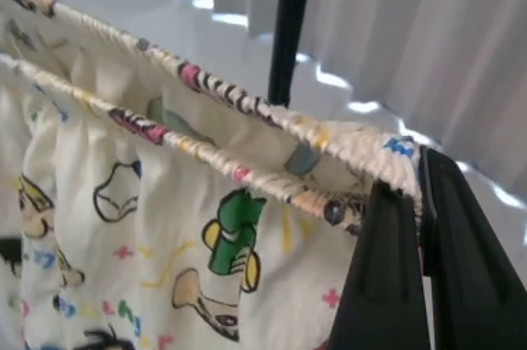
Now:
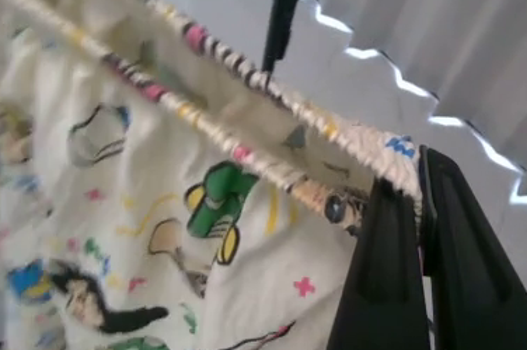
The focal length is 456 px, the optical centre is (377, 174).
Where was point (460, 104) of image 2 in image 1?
[465, 147]
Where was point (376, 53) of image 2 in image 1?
[377, 106]
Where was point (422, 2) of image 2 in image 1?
[418, 53]
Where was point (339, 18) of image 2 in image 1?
[339, 75]
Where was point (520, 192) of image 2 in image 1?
out of view
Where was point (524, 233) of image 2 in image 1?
out of view
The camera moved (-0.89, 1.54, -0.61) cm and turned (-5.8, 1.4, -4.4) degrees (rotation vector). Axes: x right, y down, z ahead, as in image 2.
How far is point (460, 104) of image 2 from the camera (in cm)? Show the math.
Match in image 1: (465, 147)
Lens distortion: small
Corrected for the turn = (465, 147) rotated by (5.8, -1.4, 4.4) degrees = (458, 107)
Parallax in y = 107 − 104 = 3 px, too small to triangulate
Depth ≈ 156.8 cm
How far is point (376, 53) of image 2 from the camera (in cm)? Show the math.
Match in image 1: (377, 106)
Lens distortion: small
Corrected for the turn = (377, 106) rotated by (5.8, -1.4, 4.4) degrees = (373, 58)
Parallax in y = 58 − 53 = 5 px, too small to triangulate
Depth ≈ 170.0 cm
